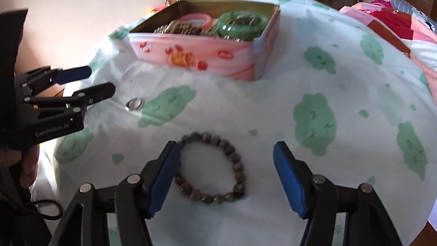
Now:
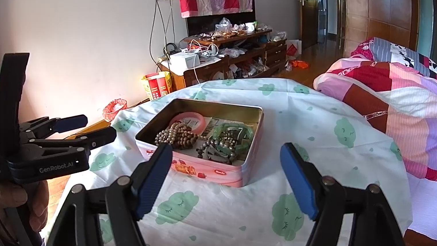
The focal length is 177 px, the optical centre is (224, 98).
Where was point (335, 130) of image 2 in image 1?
[361, 44]
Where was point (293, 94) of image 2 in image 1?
[312, 7]
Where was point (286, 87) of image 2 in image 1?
[304, 1]
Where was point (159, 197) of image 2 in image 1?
[148, 95]
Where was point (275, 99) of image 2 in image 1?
[292, 8]
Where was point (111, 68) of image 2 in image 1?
[117, 5]
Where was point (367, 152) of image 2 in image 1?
[397, 73]
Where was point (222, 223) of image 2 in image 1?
[224, 123]
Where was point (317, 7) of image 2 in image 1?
out of view
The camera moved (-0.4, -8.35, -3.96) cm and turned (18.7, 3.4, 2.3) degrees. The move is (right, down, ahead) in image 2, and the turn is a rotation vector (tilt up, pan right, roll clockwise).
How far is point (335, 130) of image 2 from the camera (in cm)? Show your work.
Same point in image 1: (361, 44)
Lens distortion: too large to triangulate
Depth by eye ~ 29.0 cm
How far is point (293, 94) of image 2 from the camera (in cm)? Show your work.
Same point in image 1: (312, 7)
Lens distortion: too large to triangulate
Depth by eye ~ 41.8 cm
